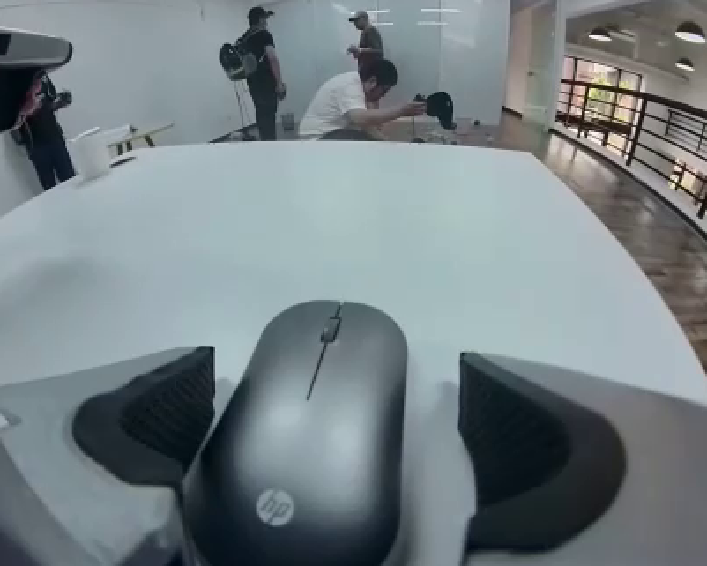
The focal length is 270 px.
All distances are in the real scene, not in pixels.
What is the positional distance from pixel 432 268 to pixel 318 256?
7.2 cm

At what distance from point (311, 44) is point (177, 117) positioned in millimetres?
2651

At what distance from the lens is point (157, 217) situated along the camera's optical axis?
0.698ft

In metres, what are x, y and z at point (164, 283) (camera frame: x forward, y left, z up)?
(0.150, 0.122, -0.004)

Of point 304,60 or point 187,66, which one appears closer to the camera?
point 187,66

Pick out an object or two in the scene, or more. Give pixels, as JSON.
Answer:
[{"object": "mouse", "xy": [297, 461]}]

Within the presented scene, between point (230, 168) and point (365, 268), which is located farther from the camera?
point (230, 168)

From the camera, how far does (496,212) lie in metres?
0.200

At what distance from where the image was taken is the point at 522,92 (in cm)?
425.8

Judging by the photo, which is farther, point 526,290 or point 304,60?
point 304,60

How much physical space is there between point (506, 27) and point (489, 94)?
112.7 centimetres

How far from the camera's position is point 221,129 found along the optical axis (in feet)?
11.261

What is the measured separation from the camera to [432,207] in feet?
0.686

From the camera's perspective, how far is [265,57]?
1.985 meters

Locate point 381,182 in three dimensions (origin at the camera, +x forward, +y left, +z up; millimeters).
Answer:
(248, -29, 98)

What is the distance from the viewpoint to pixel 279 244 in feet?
0.588

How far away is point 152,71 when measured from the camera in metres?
1.954

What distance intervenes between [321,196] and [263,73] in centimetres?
291.7
